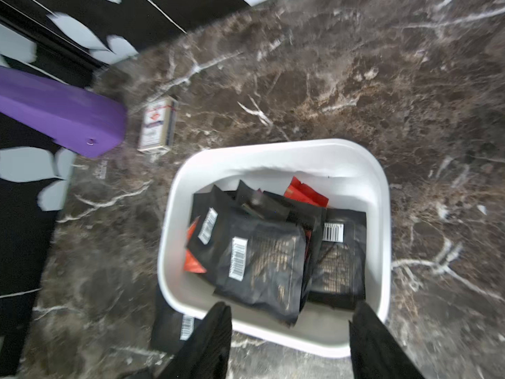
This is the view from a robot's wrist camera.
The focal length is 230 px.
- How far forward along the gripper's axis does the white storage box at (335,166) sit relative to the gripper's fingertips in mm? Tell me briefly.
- The white storage box is 166mm ahead.
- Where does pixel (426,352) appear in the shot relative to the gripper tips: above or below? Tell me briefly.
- In the shot, pixel (426,352) is below the gripper tips.
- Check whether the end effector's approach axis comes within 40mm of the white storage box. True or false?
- False.
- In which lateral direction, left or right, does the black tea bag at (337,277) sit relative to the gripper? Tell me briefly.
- I'm going with right.
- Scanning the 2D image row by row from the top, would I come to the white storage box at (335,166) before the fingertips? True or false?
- True.
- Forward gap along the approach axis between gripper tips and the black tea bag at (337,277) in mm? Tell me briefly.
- Around 100mm to go.
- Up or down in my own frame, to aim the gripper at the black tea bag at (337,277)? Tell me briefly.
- It's down.
